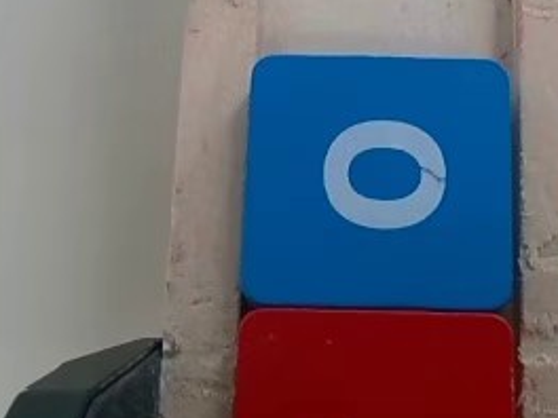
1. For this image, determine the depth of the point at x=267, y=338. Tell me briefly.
It's about 4 inches away.
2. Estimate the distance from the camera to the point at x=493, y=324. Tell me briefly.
Around 4 inches.
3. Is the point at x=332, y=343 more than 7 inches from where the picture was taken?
no
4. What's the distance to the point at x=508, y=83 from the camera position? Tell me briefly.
Depth: 4 inches.
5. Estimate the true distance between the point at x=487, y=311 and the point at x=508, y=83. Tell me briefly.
It's about 1 inch.
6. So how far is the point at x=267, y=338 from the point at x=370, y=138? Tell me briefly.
Somewhere around 1 inch.
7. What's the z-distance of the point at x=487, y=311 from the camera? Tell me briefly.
The camera is 4 inches from the point at x=487, y=311.
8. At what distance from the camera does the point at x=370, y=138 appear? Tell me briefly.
It's roughly 4 inches from the lens.
